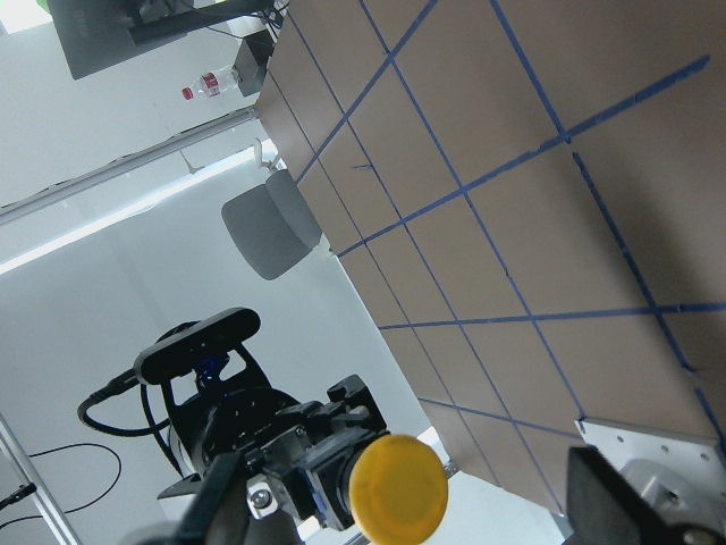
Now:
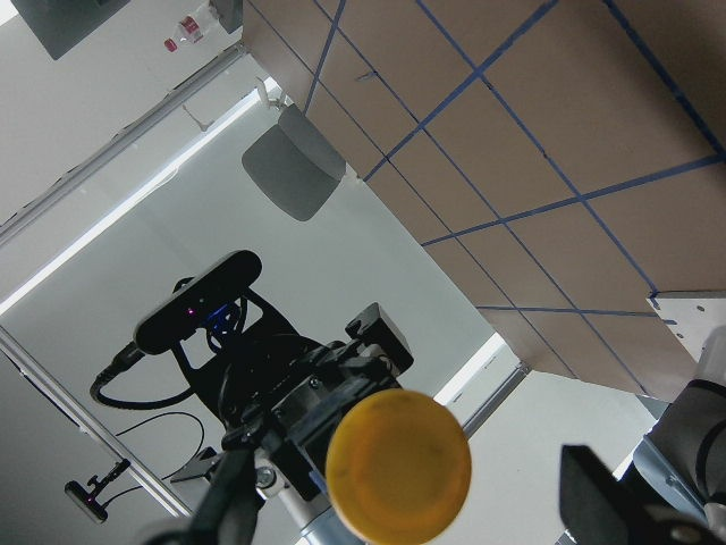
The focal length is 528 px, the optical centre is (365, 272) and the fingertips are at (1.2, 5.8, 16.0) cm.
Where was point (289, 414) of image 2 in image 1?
[275, 455]
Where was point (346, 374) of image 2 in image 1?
[338, 426]
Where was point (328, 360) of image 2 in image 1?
[319, 413]
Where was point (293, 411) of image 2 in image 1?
[278, 452]
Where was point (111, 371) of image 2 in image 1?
[106, 393]
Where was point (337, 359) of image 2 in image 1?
[329, 413]
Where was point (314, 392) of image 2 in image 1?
[298, 439]
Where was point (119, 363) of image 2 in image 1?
[114, 387]
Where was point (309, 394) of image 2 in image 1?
[293, 440]
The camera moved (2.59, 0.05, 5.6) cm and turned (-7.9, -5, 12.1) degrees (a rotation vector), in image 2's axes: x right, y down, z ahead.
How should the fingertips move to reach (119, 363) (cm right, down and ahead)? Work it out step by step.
In image 1: (114, 387)
Lens distortion: small
With the camera's turn undone = (114, 387) rotated by (7.9, 5, -12.1) degrees = (194, 352)
Disparity in x = 194 - 119 = 75 px
Pixels from centre = 194 - 365 = -171 px
Depth = (focal length * move right - pixels from centre * move ahead) / disparity = (528 * 2.59 - (-171) * 5.6) / 75 = (1367.52 - (-957.6)) / 75 = 2325.12 / 75 = 31.0 cm
Right of the camera = (x - centre x) * depth / focal length = (119 - 365) * 31.0 / 528 = -14.4 cm
Down from the camera = (y - centre y) * depth / focal length = (363 - 272) * 31.0 / 528 = 5.3 cm
Offset = (right, down, depth) - fingertips = (-14.4, 5.3, 31.0) - (1.2, 5.8, 16.0) = (-15.6, -0.5, 15.0) cm
Between the fingers? no
